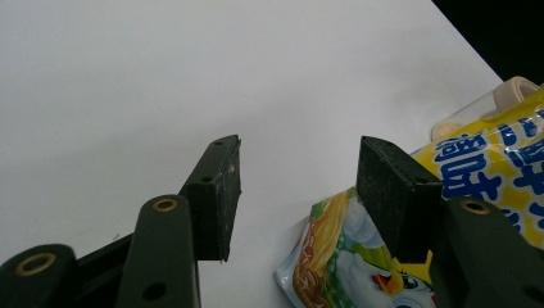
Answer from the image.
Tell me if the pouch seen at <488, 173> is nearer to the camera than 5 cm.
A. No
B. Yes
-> A.
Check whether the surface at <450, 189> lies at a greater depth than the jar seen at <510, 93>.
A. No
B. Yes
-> A.
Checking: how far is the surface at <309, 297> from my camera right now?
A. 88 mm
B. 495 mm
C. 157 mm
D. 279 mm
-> C.
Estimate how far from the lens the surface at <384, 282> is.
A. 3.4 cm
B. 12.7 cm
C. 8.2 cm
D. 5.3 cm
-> B.
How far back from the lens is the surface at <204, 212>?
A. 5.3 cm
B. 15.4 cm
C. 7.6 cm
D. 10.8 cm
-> C.
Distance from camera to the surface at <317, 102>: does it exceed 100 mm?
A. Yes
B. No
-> A.
